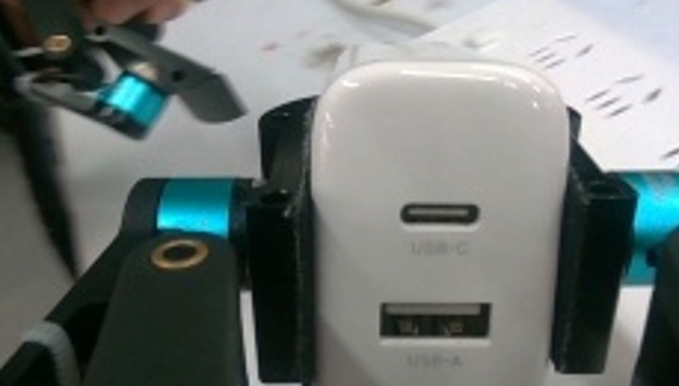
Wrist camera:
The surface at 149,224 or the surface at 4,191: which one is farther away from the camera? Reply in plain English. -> For the surface at 149,224 versus the surface at 4,191, the deeper object is the surface at 4,191.
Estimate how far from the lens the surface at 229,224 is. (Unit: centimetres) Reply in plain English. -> The distance between the lens and the surface at 229,224 is 9.1 cm.
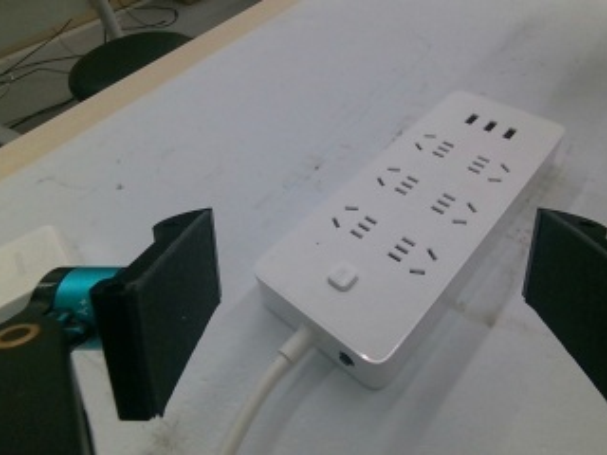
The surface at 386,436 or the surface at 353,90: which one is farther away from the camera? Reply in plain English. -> For the surface at 386,436 versus the surface at 353,90, the deeper object is the surface at 353,90.
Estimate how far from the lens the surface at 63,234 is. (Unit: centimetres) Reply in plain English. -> The distance between the lens and the surface at 63,234 is 29.4 cm.
